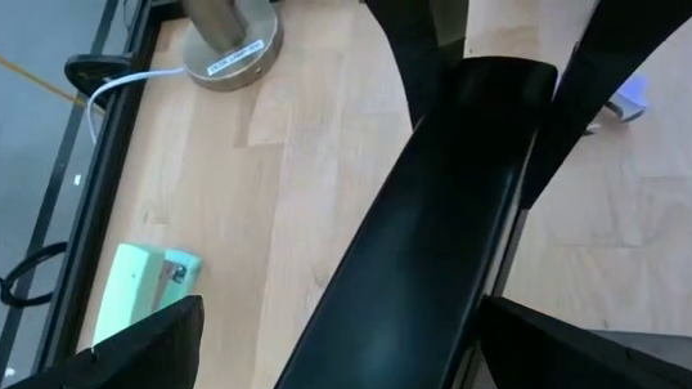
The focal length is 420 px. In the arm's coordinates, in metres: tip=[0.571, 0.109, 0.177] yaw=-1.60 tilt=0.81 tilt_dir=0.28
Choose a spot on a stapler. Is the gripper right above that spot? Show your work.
Stapler: at (437, 220)
Going straight down, the gripper lands at: (337, 308)
Error right in the picture ~ 0.027 m
Error up in the picture ~ 0.018 m
Picture right, in the arm's axes = (cos(yaw), sin(yaw)) = (cos(-1.60), sin(-1.60)) = (-0.029, -1.000)
Picture up, in the arm's axes = (-sin(yaw), cos(yaw)) = (1.000, -0.029)
Move = error right * picture right + error up * picture up = 0.027 * (-0.029, -1.000) + 0.018 * (1.000, -0.029) = (0.017, -0.028) m
Goal = tip + move = (0.571, 0.109) + (0.017, -0.028) = (0.588, 0.081) m
Length of the move = sqrt(0.017**2 + (-0.028)**2) = 0.033 m
Lined up (within 0.02 m)? 0.033 >= 0.02, so no
